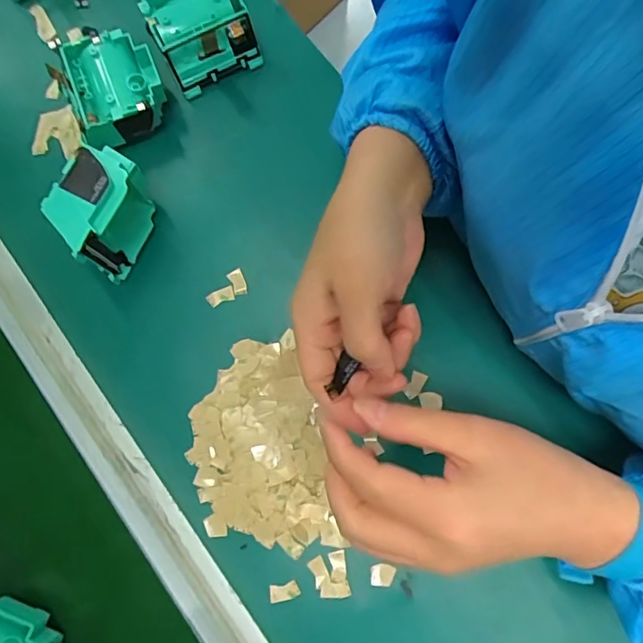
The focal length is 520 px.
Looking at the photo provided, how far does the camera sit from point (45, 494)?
0.370 m

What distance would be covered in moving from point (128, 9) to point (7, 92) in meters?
0.122

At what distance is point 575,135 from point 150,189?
30.8 cm

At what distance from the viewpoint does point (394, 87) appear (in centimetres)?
29.0

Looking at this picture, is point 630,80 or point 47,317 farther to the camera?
point 47,317

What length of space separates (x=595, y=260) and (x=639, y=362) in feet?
0.171

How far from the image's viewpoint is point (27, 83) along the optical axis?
1.372 ft

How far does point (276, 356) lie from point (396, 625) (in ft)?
0.664

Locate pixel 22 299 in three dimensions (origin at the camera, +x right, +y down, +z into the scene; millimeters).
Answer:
(-228, -17, 395)

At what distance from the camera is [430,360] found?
1.255 ft

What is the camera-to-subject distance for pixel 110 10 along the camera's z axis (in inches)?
16.50

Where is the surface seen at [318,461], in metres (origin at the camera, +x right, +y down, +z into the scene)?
(-0.002, 0.100, 0.369)

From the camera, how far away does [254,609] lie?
356 millimetres

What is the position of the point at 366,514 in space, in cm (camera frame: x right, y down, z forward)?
(2.2, 9.2, 24.7)

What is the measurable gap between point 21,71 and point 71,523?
357mm

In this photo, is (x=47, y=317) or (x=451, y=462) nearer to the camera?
(x=451, y=462)

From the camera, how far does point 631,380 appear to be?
24.9 cm

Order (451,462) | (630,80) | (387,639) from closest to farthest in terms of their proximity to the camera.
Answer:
(630,80) < (451,462) < (387,639)

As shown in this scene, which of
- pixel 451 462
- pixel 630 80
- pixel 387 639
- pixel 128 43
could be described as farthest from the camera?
pixel 128 43

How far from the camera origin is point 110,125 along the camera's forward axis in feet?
1.254

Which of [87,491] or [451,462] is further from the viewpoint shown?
[87,491]

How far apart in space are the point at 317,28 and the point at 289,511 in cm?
119.2

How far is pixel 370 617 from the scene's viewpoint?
13.94 inches
